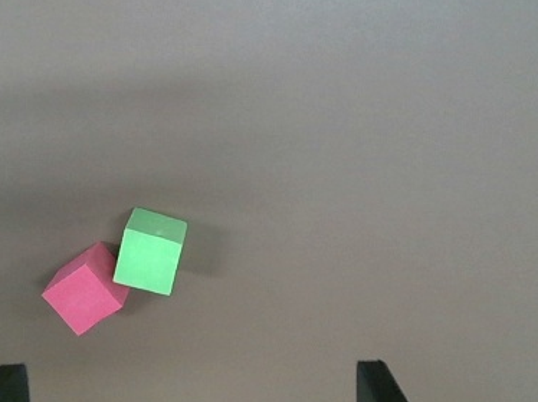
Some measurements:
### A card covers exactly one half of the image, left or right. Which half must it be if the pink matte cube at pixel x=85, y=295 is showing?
right

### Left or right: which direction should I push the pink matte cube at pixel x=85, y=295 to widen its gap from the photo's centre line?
left

